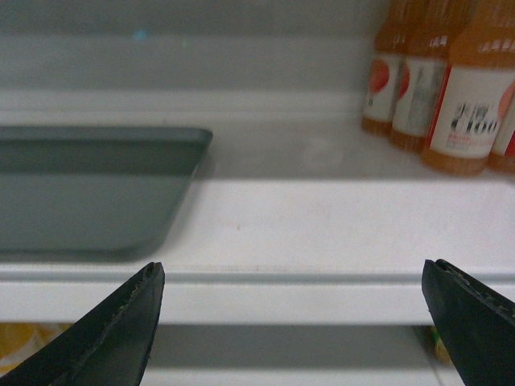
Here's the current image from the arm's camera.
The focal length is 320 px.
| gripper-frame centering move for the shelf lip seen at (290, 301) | right by 7 mm; down by 97 mm |
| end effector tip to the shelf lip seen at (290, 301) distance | 123 mm |
